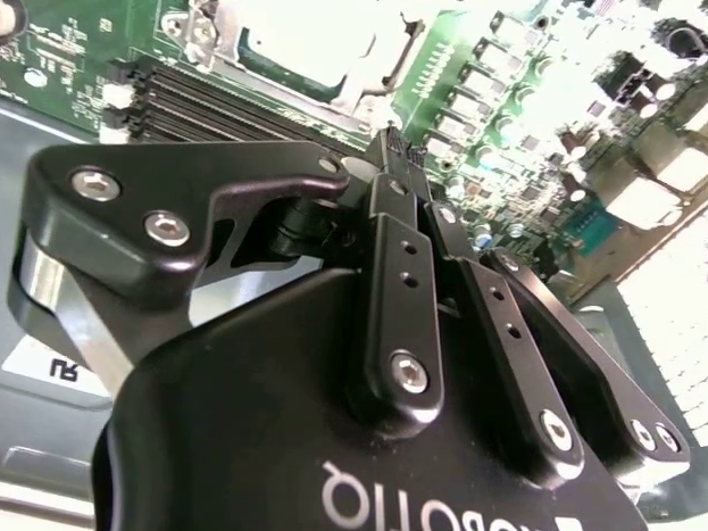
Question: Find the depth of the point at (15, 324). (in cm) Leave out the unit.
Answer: 13.7

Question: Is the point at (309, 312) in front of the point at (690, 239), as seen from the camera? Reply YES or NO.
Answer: YES.

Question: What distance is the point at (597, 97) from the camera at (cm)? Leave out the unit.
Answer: 18.1

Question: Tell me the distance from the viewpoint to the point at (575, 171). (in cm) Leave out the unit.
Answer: 20.2

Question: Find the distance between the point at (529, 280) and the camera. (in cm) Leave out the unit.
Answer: 13.0

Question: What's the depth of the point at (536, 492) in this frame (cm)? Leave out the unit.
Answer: 7.3

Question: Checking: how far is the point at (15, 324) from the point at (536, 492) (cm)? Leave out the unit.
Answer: 15.0

